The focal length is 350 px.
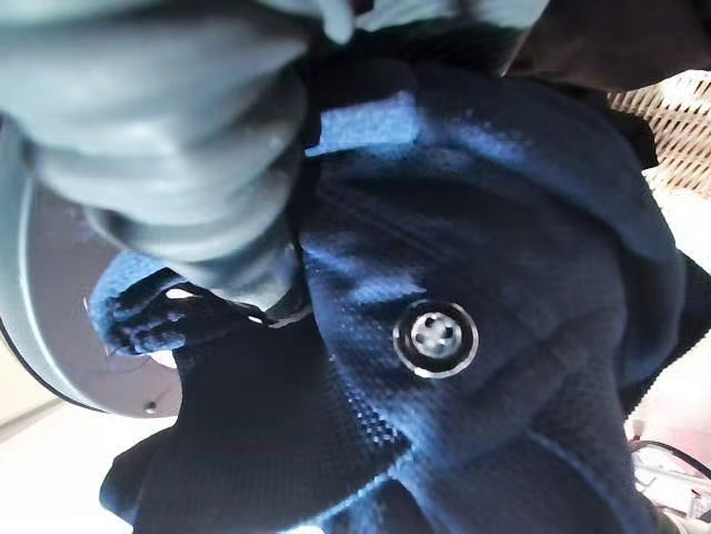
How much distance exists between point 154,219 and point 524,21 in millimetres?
86

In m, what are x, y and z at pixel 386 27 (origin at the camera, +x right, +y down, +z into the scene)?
(0.010, -0.053, 0.072)

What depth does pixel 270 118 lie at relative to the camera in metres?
0.062

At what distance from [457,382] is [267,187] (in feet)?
0.187

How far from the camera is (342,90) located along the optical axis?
0.240 ft

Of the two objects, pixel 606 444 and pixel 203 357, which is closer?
pixel 606 444

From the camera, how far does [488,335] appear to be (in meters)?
0.075

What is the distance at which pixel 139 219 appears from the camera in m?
0.070

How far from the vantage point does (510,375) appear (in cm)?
7.5

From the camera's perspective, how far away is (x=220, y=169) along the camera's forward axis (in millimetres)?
63

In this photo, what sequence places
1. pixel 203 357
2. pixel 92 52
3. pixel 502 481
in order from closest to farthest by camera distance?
pixel 92 52 → pixel 502 481 → pixel 203 357

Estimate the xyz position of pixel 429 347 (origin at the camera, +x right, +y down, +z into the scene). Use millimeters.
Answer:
(19, 14, 75)

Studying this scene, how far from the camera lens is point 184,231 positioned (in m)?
0.073

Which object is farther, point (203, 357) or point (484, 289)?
point (203, 357)

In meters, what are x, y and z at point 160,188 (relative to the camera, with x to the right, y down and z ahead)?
(-0.032, -0.017, 0.063)

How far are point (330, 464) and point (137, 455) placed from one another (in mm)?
83

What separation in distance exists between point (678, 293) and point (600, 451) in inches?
2.36

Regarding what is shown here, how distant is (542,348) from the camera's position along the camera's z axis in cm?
7.8

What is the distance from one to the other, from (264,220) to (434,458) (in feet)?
0.203

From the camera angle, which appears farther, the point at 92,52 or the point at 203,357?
the point at 203,357

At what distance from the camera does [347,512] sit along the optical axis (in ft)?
0.254

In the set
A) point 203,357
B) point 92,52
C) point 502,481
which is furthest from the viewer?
point 203,357
